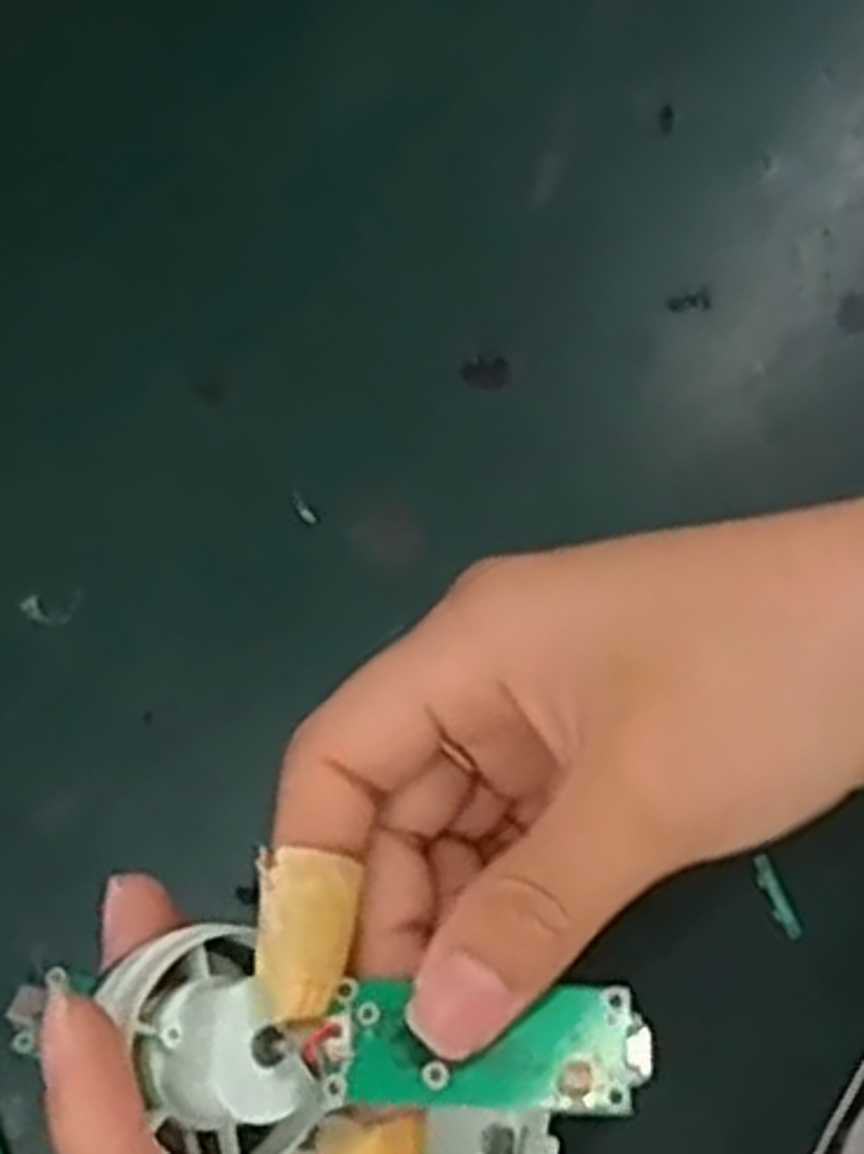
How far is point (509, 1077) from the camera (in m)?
0.215
